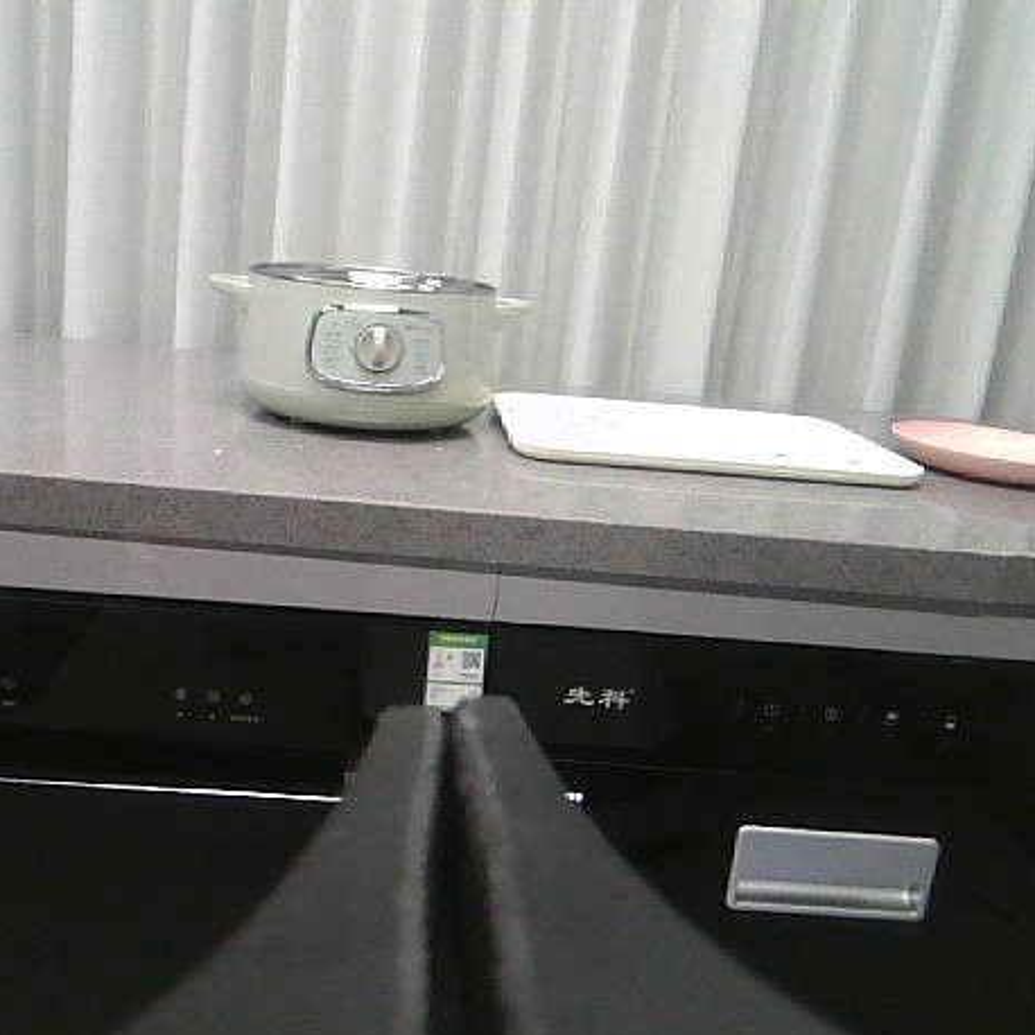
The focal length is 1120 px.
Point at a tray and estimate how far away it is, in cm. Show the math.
Pixel: (706, 437)
Endpoints: (500, 424), (897, 454)
Span in the image = √((897 − 500)² + (454 − 424)²) = 398 px
Actual span ≈ 39.0 cm
Depth = focal length × actual span / span in the image = 1120 × 39.0 / 398 = 109.7 cm
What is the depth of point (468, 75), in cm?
136.4
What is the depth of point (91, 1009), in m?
0.906
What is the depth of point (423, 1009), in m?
0.067
